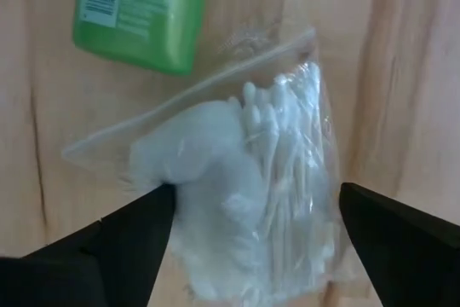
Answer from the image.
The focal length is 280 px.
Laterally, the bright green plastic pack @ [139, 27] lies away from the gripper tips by 0.038 metres to the left.
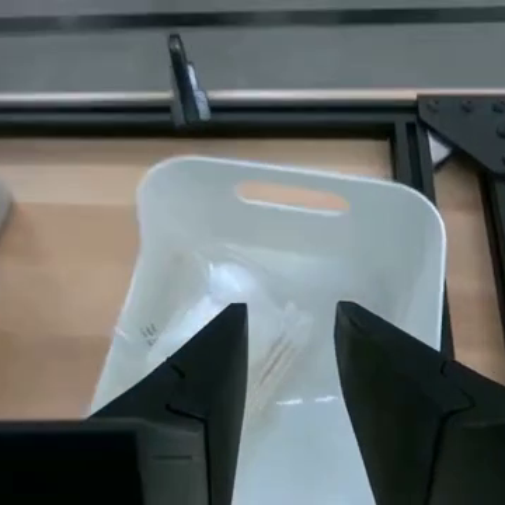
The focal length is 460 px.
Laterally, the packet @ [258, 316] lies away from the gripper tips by 0.010 metres to the left.
